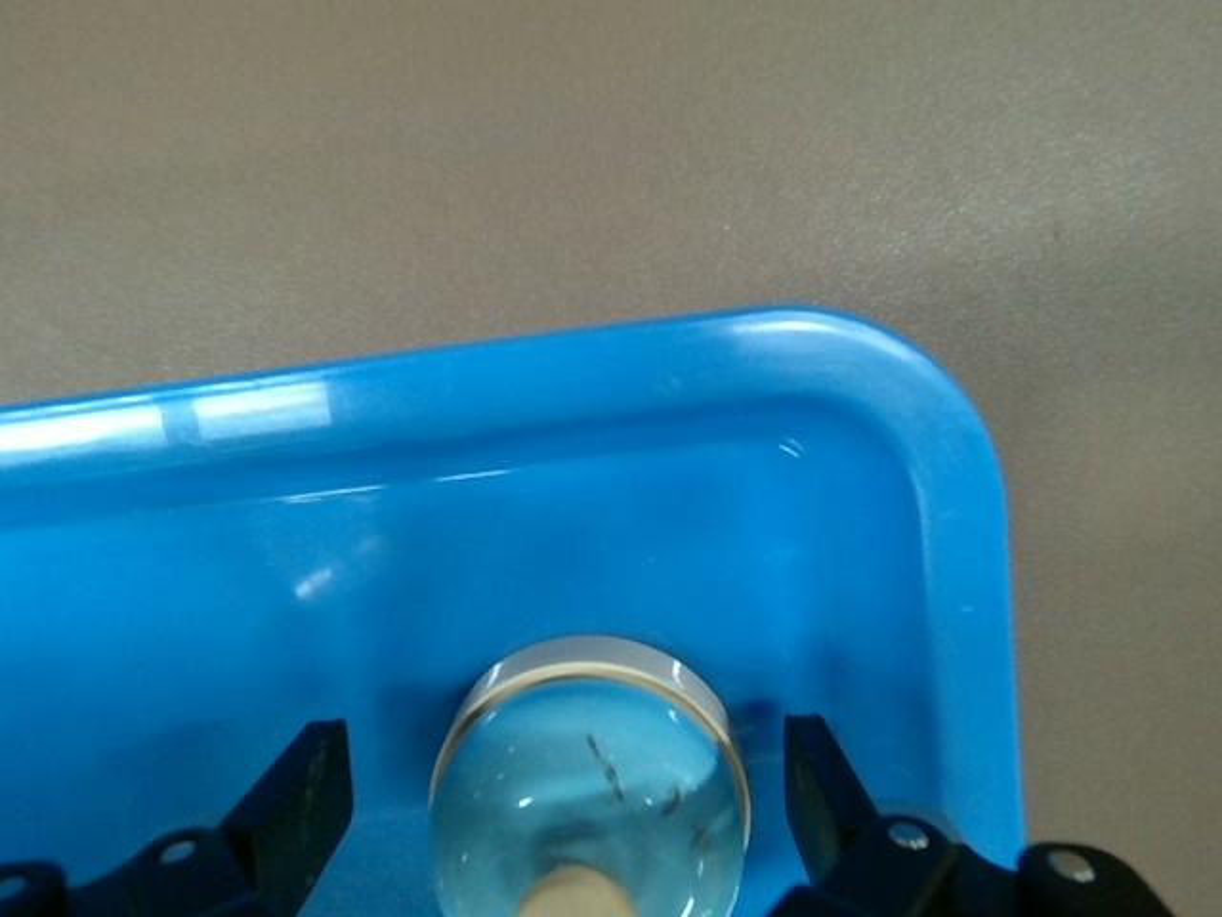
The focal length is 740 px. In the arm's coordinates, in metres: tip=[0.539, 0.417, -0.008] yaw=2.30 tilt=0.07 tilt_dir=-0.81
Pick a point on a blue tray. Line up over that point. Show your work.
Blue tray: pixel (757, 491)
Where the gripper would land: (566, 730)
Offset right in the image ≈ 0.040 m
Offset up in the image ≈ 0.055 m
Image right, in the arm's axes = (cos(yaw), sin(yaw)) = (cos(2.30), sin(2.30)) = (-0.666, 0.746)
Image up, in the arm's axes = (-sin(yaw), cos(yaw)) = (-0.746, -0.666)
Move = offset right * image right + offset up * image up = 0.040 * (-0.666, 0.746) + 0.055 * (-0.746, -0.666) = (-0.068, -0.007) m
New position = tip + move = (0.539, 0.417) + (-0.068, -0.007) = (0.471, 0.410) m
Length of the move = sqrt((-0.068)^2 + (-0.007)^2) = 0.068 m
Already lined up (within 0.02 m)? 0.068 >= 0.02, so no
